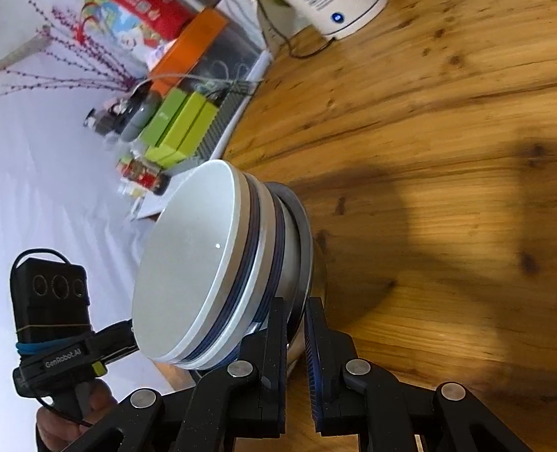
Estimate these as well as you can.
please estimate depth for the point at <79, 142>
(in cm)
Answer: 103.9 centimetres.
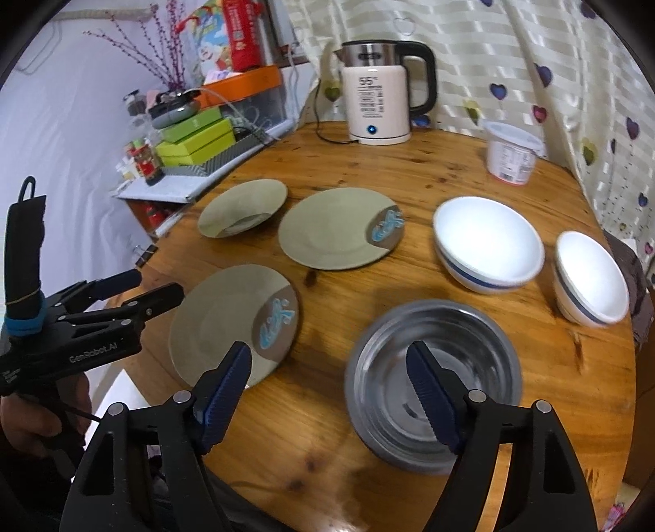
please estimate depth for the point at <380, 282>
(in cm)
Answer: 25.2 centimetres.
